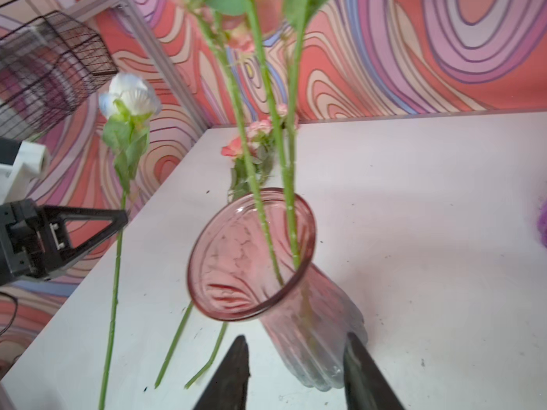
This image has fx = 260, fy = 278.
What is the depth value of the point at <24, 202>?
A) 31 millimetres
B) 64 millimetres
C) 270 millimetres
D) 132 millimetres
C)
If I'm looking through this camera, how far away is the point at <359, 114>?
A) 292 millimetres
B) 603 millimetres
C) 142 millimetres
B)
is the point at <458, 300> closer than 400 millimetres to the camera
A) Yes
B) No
A)
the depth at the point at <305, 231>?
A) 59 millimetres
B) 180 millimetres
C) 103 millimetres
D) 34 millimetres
B)
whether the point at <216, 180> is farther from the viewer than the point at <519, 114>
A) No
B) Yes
B)
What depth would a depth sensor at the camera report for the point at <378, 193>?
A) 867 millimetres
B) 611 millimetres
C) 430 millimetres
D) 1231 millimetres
C)
